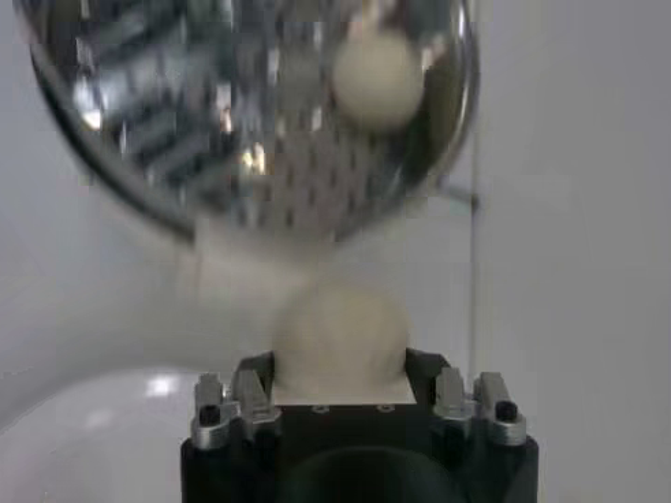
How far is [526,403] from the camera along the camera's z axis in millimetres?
483

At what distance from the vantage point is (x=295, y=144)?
1.131 ft

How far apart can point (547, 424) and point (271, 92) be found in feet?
1.35

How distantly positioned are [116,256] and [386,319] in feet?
0.96

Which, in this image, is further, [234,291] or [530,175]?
[530,175]

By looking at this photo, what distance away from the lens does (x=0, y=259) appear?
1.217 feet

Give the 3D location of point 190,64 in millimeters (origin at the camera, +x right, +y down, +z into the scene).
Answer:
(-103, -132, 317)

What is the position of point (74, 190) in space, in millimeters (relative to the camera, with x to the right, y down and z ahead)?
(-240, -56, 404)

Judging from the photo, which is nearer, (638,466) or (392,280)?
(638,466)

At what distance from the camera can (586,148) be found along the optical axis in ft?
1.60

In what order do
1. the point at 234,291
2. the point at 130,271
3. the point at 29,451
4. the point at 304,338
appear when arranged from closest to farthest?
the point at 304,338 → the point at 234,291 → the point at 29,451 → the point at 130,271

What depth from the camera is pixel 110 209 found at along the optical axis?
0.41m

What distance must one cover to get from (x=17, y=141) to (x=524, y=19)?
1.994 feet

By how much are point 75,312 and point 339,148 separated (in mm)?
271

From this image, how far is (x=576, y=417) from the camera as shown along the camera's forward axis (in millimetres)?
432

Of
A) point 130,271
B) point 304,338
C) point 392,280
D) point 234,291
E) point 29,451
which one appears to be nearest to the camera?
point 304,338

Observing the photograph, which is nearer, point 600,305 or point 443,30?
point 443,30

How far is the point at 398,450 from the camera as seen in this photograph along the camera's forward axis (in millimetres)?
136

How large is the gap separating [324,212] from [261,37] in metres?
0.14

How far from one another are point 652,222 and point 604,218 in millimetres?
40

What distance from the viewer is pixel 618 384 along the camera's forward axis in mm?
404

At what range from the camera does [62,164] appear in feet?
1.32

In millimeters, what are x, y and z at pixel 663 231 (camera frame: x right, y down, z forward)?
(289, -17, 403)
